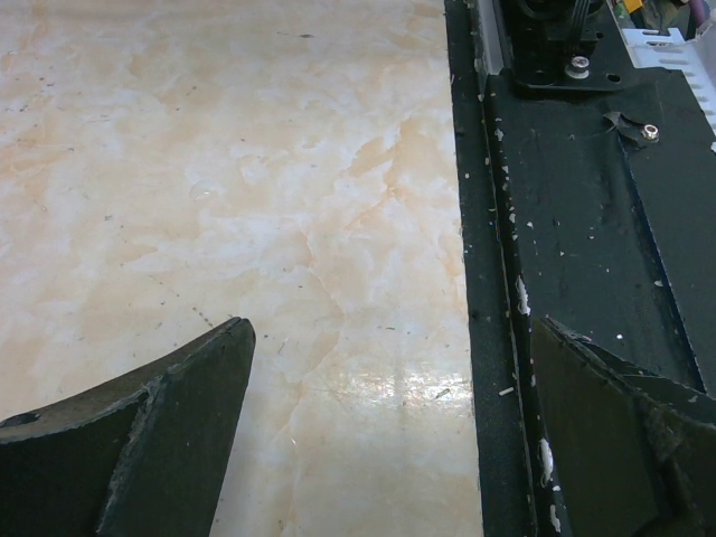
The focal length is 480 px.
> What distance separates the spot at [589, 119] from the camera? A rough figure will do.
25 cm
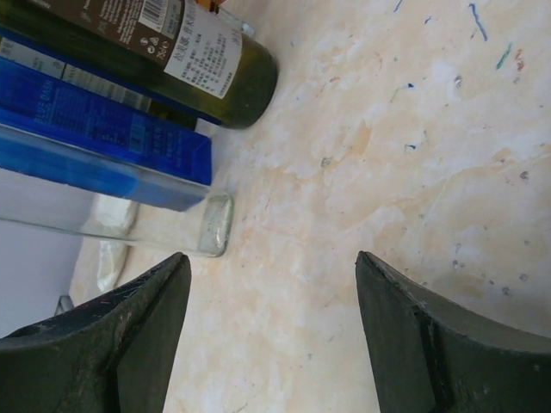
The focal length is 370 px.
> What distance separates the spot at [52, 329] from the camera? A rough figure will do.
8 cm
